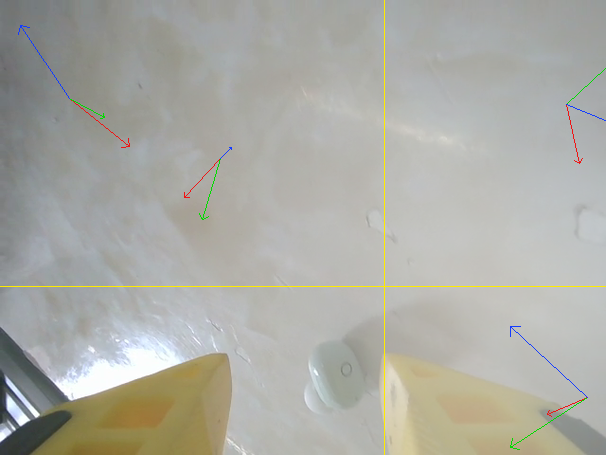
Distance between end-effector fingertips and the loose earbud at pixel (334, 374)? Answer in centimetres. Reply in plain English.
The loose earbud at pixel (334, 374) is 2.6 centimetres away.
